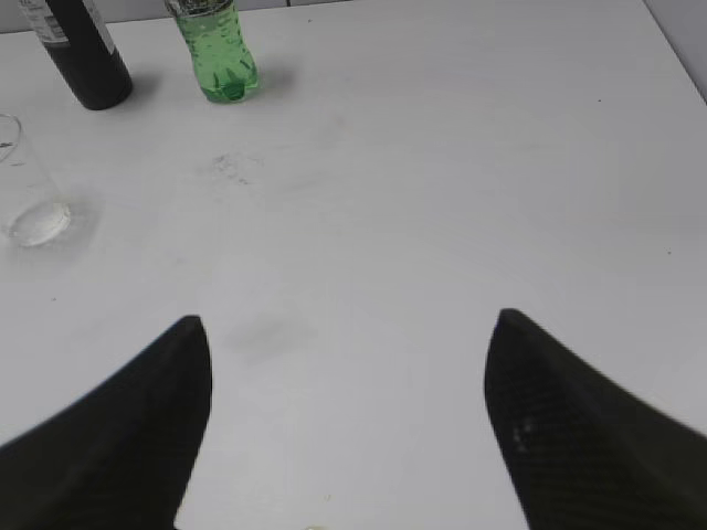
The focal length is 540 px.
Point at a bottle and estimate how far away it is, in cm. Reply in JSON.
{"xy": [72, 32], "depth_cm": 50.0}
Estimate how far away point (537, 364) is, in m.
0.096
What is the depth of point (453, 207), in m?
0.435
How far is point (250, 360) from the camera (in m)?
0.370
